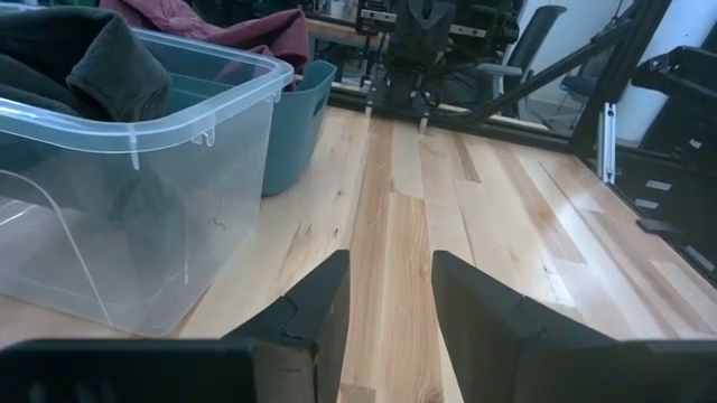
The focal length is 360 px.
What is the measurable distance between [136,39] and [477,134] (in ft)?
2.022

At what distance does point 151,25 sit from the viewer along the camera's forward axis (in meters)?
0.314

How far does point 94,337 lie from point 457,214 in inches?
13.93

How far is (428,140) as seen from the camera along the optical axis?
62.6cm

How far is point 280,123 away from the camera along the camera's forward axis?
0.329m

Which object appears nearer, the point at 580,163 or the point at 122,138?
the point at 122,138

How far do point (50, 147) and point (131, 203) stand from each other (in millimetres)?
38

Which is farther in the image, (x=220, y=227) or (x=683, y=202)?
(x=683, y=202)

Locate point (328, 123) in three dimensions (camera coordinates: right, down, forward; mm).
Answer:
(-54, -137, 613)

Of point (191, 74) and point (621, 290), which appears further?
point (621, 290)

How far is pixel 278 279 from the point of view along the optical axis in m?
0.290

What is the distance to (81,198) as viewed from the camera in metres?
0.171

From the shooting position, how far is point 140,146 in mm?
148

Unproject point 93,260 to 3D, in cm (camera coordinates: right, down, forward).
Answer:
(-14.8, 3.1, 19.9)

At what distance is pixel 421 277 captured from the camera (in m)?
0.323

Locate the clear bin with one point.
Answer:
(133, 202)

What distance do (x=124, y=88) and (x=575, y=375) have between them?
0.215m

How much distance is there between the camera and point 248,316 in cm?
25.6
